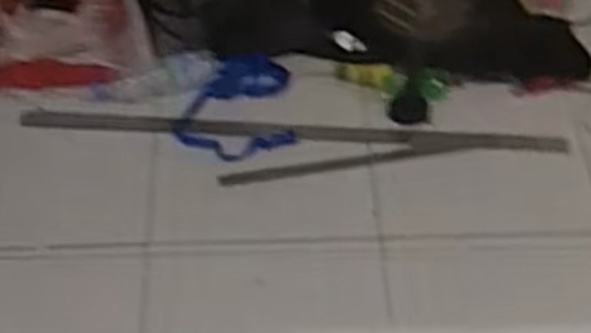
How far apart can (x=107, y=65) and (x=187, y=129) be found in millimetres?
218

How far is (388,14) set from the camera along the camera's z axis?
1627mm

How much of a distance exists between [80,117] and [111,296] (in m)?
0.374

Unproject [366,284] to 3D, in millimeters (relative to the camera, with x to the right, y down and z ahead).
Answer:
(118, 195, 1571)

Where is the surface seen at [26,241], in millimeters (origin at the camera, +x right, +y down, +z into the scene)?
(-456, 127, 1617)

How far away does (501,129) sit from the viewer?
5.855 feet

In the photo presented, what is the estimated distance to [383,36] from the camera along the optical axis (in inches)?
78.06

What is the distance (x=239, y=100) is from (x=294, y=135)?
0.431 feet

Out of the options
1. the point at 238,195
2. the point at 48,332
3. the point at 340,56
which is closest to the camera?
the point at 48,332

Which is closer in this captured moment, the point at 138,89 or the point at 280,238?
the point at 280,238

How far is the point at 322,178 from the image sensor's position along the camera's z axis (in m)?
1.718

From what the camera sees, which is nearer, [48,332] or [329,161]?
[48,332]

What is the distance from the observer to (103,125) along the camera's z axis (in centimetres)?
176.0

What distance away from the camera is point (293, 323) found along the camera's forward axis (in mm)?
1530

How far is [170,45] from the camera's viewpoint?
180.2 centimetres

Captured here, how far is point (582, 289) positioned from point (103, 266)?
79.9 cm

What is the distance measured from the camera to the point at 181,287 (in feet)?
5.181

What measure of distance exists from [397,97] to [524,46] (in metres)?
0.326

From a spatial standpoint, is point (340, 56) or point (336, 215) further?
point (340, 56)

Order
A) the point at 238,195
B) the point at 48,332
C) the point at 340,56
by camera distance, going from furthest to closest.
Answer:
the point at 340,56, the point at 238,195, the point at 48,332

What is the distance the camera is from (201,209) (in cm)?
165.8

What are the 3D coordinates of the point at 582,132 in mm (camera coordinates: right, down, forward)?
(537, -63, 1780)

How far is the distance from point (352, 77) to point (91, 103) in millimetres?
500
